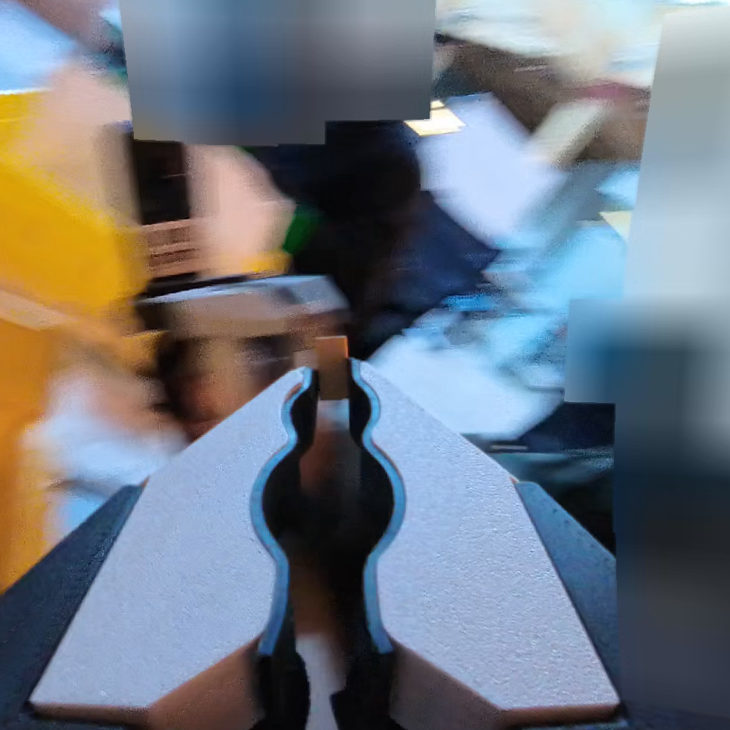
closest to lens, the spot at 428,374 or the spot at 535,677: The spot at 535,677.
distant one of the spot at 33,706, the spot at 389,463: The spot at 389,463.
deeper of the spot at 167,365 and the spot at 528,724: The spot at 167,365.
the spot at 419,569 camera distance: 78 mm.
